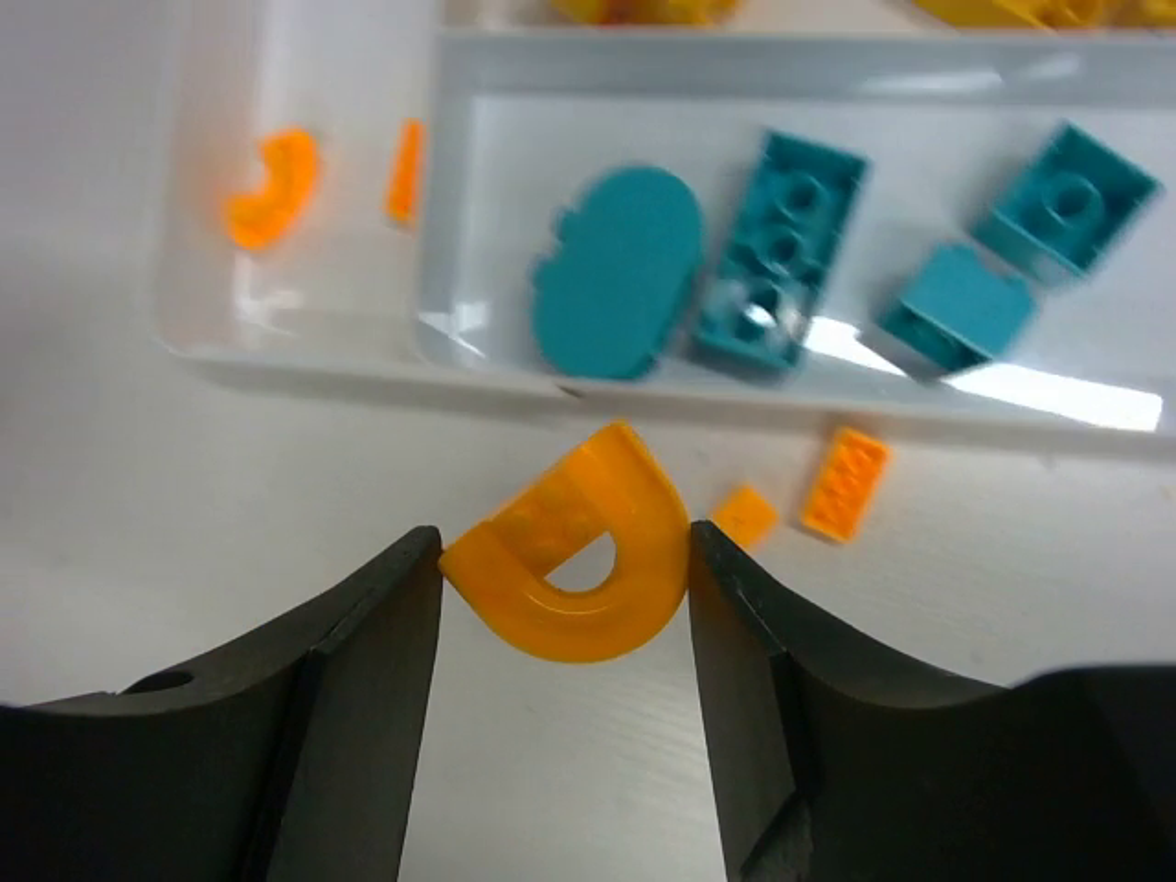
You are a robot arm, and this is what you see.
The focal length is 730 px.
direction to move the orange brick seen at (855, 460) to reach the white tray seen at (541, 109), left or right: left
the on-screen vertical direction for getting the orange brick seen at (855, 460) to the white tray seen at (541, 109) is up
